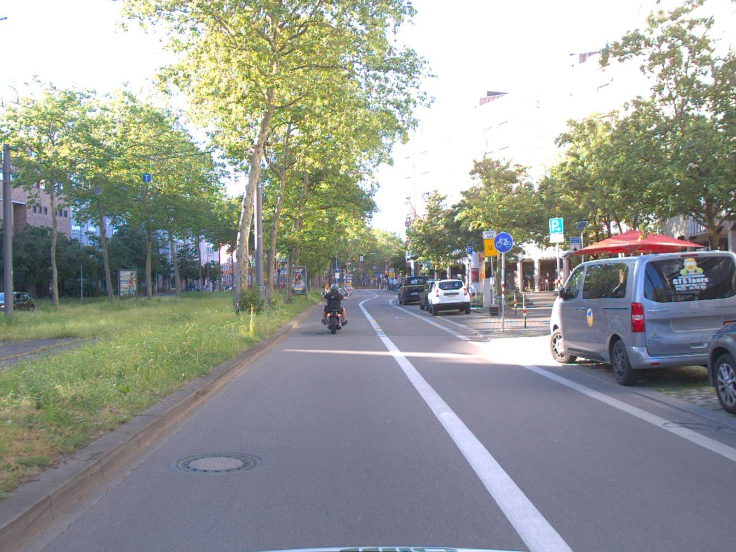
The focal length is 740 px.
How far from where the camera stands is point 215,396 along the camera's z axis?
10437 millimetres

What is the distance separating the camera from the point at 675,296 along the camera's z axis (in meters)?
10.2

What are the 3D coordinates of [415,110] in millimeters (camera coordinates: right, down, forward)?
(1762, -5920, 27776)

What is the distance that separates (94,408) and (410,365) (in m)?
7.64

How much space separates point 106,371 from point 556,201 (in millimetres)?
39684

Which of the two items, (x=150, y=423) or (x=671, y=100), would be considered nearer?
(x=150, y=423)

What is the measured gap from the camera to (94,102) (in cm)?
4284

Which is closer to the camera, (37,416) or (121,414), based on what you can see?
(37,416)

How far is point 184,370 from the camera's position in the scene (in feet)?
38.3

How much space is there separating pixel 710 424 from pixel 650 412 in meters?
0.85

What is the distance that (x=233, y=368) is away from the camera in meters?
12.8

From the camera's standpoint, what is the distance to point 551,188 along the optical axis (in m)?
46.5

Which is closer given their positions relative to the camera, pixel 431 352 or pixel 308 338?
pixel 431 352

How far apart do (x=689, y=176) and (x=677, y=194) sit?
3.38 m

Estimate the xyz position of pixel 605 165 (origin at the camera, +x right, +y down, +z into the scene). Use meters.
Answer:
(7.58, -3.36, 23.80)

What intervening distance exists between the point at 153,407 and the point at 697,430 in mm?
5991

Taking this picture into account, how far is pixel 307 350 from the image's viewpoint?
18250 millimetres

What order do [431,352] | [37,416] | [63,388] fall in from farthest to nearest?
[431,352] → [63,388] → [37,416]

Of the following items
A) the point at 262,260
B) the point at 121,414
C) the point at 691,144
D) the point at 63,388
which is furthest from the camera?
the point at 262,260

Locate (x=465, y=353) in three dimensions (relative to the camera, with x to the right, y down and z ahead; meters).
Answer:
(2.26, 1.72, 17.34)

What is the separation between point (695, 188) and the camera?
20.4 meters

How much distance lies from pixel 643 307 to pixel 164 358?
6836 millimetres

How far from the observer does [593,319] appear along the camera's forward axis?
12459 mm
